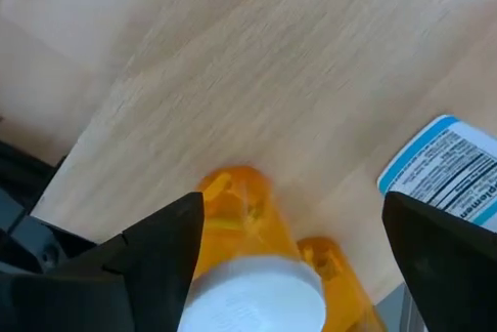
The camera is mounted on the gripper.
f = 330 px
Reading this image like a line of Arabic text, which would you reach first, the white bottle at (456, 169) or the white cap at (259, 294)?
the white bottle

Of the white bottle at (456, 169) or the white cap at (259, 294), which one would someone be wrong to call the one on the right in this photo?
the white cap

